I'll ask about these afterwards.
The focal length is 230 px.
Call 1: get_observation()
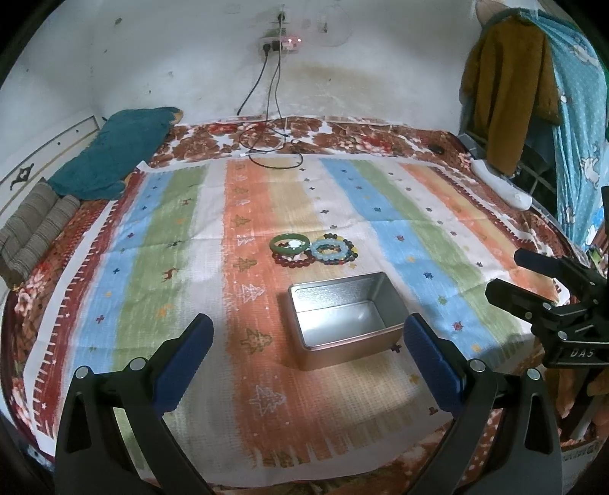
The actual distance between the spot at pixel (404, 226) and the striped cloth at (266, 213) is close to 32 centimeters.
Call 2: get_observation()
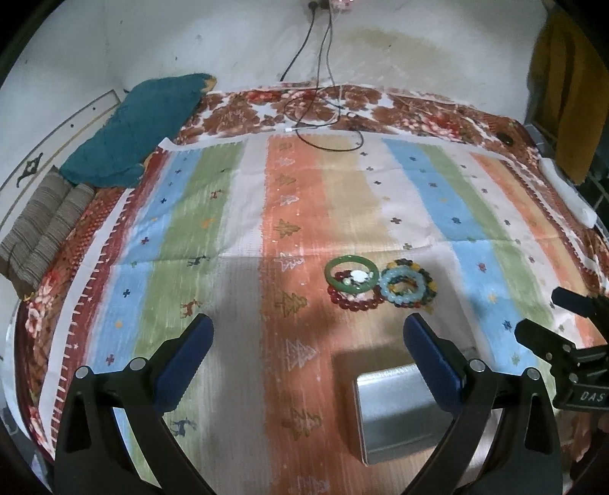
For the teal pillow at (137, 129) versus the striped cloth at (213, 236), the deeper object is the teal pillow.
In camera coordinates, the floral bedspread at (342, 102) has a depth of 71 centimeters.
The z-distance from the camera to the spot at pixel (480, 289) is 30 centimeters.
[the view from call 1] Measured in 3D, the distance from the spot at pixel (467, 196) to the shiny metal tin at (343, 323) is 79 centimeters.
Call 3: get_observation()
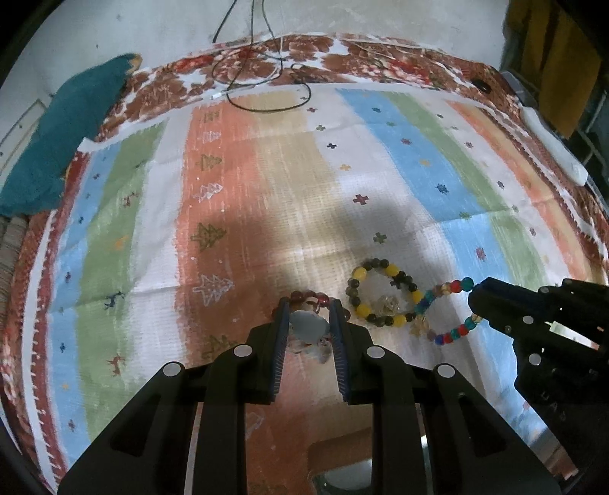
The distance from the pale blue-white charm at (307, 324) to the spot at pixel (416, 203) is 24 centimeters.
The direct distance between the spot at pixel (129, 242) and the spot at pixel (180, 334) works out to 15 centimeters.
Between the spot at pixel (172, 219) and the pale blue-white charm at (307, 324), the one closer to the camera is the pale blue-white charm at (307, 324).
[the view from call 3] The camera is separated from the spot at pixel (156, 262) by 23 centimeters.
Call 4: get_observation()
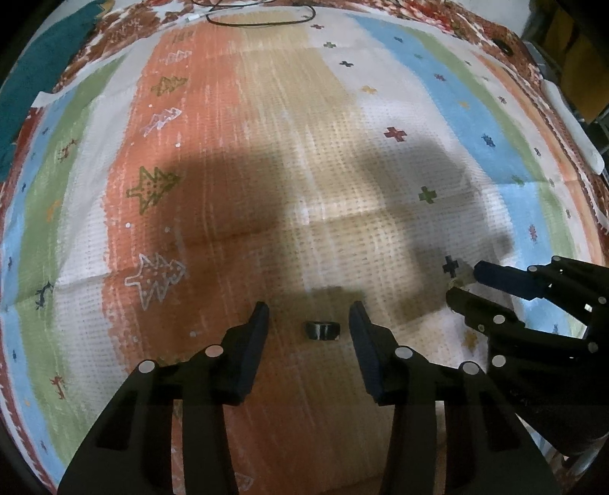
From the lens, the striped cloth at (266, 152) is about 15 centimeters away.
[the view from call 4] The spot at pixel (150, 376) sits 6 centimeters from the camera.
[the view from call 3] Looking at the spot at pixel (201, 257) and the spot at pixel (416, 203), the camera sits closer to the spot at pixel (201, 257).
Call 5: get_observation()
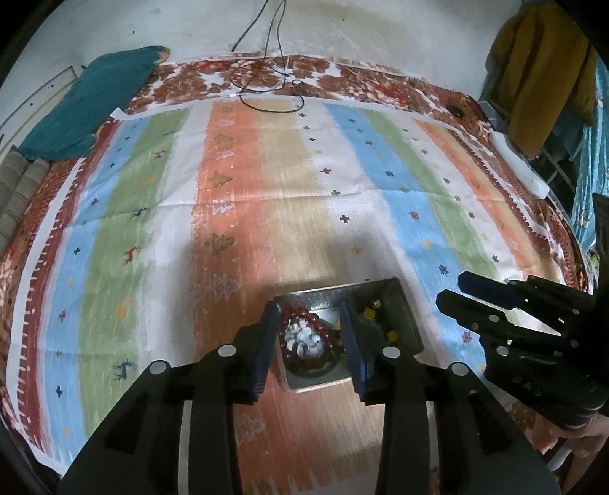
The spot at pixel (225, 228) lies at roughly 31 centimeters from the camera.
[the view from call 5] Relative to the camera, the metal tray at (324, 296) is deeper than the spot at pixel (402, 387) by 18 centimeters.
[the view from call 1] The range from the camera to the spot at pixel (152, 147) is 70 centimeters.
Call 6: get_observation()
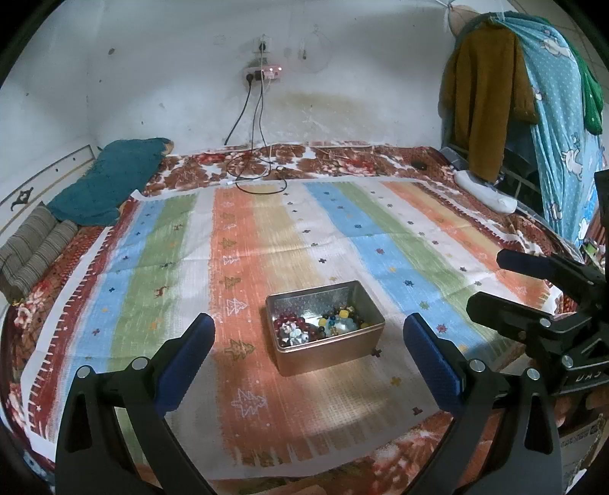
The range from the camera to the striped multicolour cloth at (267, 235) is 55 centimeters.
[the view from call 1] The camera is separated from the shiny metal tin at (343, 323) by 32 centimeters.
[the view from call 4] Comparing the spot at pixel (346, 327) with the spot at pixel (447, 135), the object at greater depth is the spot at pixel (447, 135).
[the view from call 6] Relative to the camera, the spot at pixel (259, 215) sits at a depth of 62 centimeters.
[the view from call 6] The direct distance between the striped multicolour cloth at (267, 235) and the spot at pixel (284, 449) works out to 45 centimeters.
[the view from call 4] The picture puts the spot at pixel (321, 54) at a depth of 19 centimeters.
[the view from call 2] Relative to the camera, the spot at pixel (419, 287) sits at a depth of 31 centimeters.
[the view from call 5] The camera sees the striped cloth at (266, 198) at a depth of 36 centimeters.
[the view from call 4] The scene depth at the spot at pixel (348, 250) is 14 centimeters.
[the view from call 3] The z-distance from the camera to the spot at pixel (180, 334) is 20 centimeters.
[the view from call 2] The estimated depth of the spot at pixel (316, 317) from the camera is 28 centimeters.
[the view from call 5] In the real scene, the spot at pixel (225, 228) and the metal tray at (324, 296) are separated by 17 centimeters, point to point.
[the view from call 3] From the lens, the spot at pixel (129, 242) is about 24 centimeters away.
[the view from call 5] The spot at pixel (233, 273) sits 28 centimeters from the camera.
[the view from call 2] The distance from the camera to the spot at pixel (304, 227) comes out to 38 centimeters.
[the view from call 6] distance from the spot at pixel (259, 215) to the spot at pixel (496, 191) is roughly 112 centimeters
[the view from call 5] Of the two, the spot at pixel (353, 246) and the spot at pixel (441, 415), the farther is the spot at pixel (353, 246).
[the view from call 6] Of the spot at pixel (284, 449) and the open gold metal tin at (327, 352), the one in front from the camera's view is the spot at pixel (284, 449).
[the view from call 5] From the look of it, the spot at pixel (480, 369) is 25 centimeters from the camera.
